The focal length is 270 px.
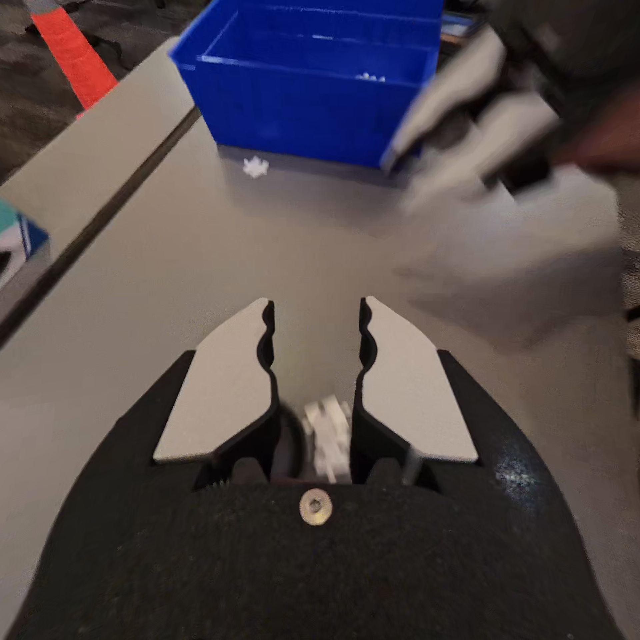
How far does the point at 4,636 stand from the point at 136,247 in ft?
1.08

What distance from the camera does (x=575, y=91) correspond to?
13.5 centimetres

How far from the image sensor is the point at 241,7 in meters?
0.38

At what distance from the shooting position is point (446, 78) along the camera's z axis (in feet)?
0.58

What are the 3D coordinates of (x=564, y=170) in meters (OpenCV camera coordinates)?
(0.319, -0.195, 0.351)

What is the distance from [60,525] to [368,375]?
2.91 inches

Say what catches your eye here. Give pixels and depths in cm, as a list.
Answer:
- blue bin (304, 114): 31.4 cm

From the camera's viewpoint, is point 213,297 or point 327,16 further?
point 327,16

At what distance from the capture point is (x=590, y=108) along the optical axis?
0.13 meters

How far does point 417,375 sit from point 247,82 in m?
0.37

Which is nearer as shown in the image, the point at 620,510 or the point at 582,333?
the point at 620,510

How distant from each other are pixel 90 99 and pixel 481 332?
2017mm

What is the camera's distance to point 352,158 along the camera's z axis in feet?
1.16

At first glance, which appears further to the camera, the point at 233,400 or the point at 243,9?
the point at 243,9

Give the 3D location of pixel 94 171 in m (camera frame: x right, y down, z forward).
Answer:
(-0.306, -0.201, 0.364)

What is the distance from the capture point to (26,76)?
1.66 m

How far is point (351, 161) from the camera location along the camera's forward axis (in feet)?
1.18

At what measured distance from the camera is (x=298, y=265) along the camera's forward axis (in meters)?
0.30
